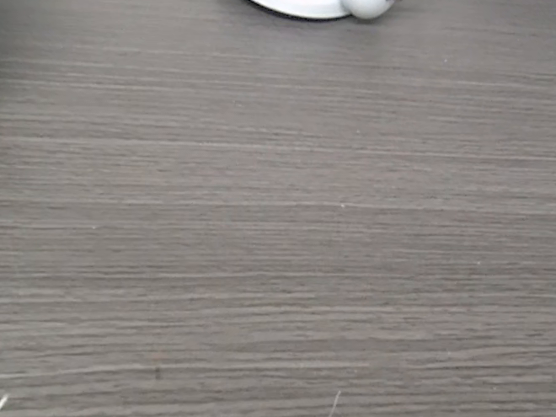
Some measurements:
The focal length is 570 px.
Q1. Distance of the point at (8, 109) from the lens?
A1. 242 mm.

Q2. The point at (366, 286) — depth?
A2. 198 mm.

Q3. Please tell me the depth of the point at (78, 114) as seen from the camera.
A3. 245 mm.

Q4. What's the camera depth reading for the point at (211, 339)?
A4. 178 mm.

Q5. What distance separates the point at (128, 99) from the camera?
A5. 255 mm.

